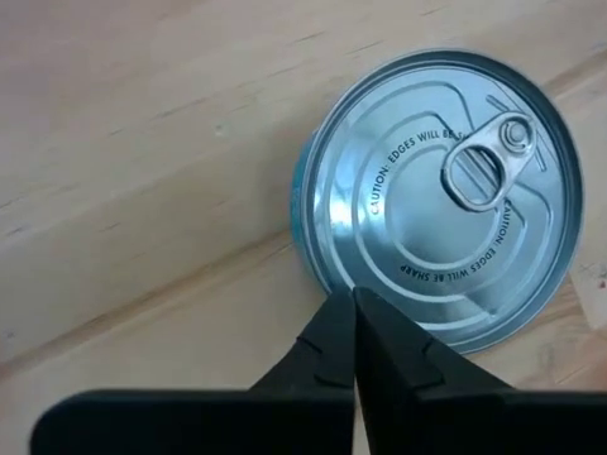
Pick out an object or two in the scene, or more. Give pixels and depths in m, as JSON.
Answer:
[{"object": "tin can", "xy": [439, 196], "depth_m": 0.124}]

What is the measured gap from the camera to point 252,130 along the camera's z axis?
0.131 metres

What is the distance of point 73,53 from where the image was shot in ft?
0.394

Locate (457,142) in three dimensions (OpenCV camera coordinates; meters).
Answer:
(0.047, -0.026, 0.124)

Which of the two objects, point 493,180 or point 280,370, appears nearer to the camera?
point 280,370

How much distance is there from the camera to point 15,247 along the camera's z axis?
0.120 meters

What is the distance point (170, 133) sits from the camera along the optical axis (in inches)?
4.97

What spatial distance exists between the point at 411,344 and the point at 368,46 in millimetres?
104

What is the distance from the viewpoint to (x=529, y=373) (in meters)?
0.153

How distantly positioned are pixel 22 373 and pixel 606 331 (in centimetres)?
20.9

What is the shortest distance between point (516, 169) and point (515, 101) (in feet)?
0.071

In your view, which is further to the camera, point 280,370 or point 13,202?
point 13,202

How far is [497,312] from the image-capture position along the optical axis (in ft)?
0.412

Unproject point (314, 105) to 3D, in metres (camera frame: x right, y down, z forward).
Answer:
(0.004, -0.040, 0.134)

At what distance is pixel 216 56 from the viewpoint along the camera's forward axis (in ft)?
0.418

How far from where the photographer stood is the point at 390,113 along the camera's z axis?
0.406ft

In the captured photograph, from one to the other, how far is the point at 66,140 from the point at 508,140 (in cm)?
13.3
